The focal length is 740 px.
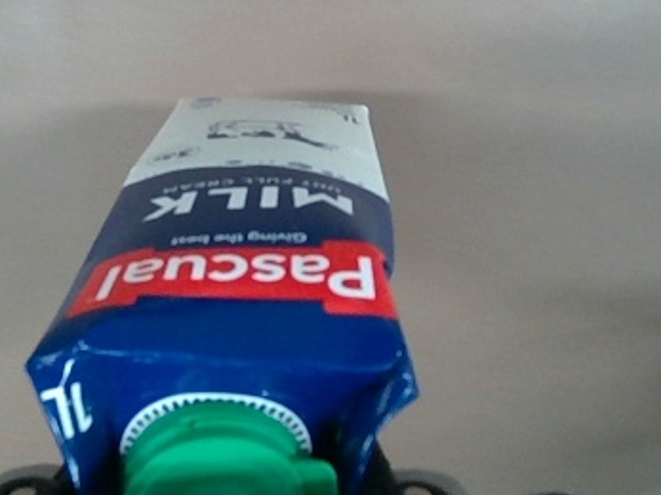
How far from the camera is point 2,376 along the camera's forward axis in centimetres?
41.3

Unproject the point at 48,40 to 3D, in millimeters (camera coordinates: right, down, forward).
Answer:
(-145, -107, 364)

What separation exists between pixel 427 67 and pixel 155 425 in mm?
304

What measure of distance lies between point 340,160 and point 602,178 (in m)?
0.25

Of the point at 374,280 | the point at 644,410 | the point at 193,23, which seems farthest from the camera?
the point at 644,410

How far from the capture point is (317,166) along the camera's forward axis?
0.20m

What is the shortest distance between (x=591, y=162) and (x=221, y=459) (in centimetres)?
34.1

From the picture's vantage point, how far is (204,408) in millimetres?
120

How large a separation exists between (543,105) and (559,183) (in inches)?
1.74

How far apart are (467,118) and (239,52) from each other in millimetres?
126

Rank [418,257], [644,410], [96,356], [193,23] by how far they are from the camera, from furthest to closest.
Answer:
1. [644,410]
2. [418,257]
3. [193,23]
4. [96,356]

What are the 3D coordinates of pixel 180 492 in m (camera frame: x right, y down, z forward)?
(-0.023, 0.038, 0.116)

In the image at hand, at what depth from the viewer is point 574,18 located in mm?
385

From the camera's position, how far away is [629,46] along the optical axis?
0.39 meters

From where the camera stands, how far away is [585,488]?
1.524 ft

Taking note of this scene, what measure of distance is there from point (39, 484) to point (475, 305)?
331mm

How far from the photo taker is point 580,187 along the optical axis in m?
0.41

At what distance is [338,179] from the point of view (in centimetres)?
19.4

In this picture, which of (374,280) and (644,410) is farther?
(644,410)

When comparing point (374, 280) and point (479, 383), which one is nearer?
point (374, 280)

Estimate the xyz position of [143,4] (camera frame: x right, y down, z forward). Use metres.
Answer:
(-0.096, -0.124, 0.363)

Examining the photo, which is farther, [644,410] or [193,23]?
[644,410]

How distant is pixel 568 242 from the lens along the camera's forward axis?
1.376 feet
